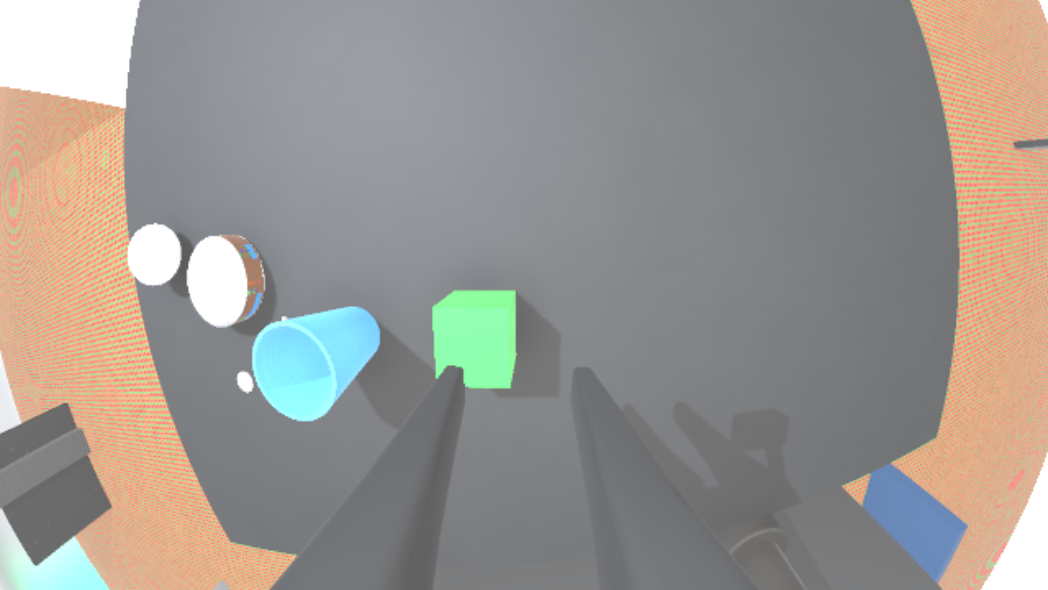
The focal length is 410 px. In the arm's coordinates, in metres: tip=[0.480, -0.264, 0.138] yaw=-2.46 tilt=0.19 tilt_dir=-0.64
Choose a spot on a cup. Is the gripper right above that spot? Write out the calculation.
Cup: at (305, 367)
Where the gripper would land: (530, 296)
Offset right in the picture: about -0.173 m
Offset up in the picture: about -0.051 m
Picture right, in the arm's axes = (cos(yaw), sin(yaw)) = (cos(-2.46), sin(-2.46)) = (-0.777, -0.630)
Picture up, in the arm's axes = (-sin(yaw), cos(yaw)) = (0.630, -0.777)
Move = offset right * picture right + offset up * picture up = -0.173 * (-0.777, -0.630) + (-0.051) * (0.630, -0.777) = (0.102, 0.149) m
Goal = tip + move = (0.480, -0.264) + (0.102, 0.149) = (0.582, -0.115) m
Length of the move = sqrt(0.102^2 + 0.149^2) = 0.181 m
Lined up (within 0.02 m)? 0.181 >= 0.02, so no
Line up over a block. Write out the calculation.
Block: at (477, 336)
Where the gripper would land: (530, 296)
Offset right in the picture: about -0.032 m
Offset up in the picture: about -0.015 m
Picture right, in the arm's axes = (cos(yaw), sin(yaw)) = (cos(-2.46), sin(-2.46)) = (-0.777, -0.630)
Picture up, in the arm's axes = (-sin(yaw), cos(yaw)) = (0.630, -0.777)
Move = offset right * picture right + offset up * picture up = -0.032 * (-0.777, -0.630) + (-0.015) * (0.630, -0.777) = (0.015, 0.032) m
Goal = tip + move = (0.480, -0.264) + (0.015, 0.032) = (0.495, -0.232) m
Length of the move = sqrt(0.015^2 + 0.032^2) = 0.035 m
Lined up before the move (within 0.02 m)? 0.035 >= 0.02, so no
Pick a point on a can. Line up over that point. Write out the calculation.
Can: at (225, 279)
Where the gripper would land: (530, 296)
Offset right in the picture: about -0.270 m
Offset up in the picture: about 0.015 m
Picture right, in the arm's axes = (cos(yaw), sin(yaw)) = (cos(-2.46), sin(-2.46)) = (-0.777, -0.630)
Picture up, in the arm's axes = (-sin(yaw), cos(yaw)) = (0.630, -0.777)
Move = offset right * picture right + offset up * picture up = -0.270 * (-0.777, -0.630) + 0.015 * (0.630, -0.777) = (0.219, 0.158) m
Goal = tip + move = (0.480, -0.264) + (0.219, 0.158) = (0.699, -0.106) m
Length of the move = sqrt(0.219^2 + 0.158^2) = 0.270 m
Lined up before the move (within 0.02 m)? 0.270 >= 0.02, so no
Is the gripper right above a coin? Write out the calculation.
Coin: at (244, 381)
Where the gripper would land: (530, 296)
Offset right in the picture: about -0.292 m
Offset up in the picture: about -0.095 m
Picture right, in the arm's axes = (cos(yaw), sin(yaw)) = (cos(-2.46), sin(-2.46)) = (-0.777, -0.630)
Picture up, in the arm's axes = (-sin(yaw), cos(yaw)) = (0.630, -0.777)
Move = offset right * picture right + offset up * picture up = -0.292 * (-0.777, -0.630) + (-0.095) * (0.630, -0.777) = (0.167, 0.258) m
Goal = tip + move = (0.480, -0.264) + (0.167, 0.258) = (0.647, -0.006) m
Length of the move = sqrt(0.167^2 + 0.258^2) = 0.307 m
Lined up (within 0.02 m)? 0.307 >= 0.02, so no
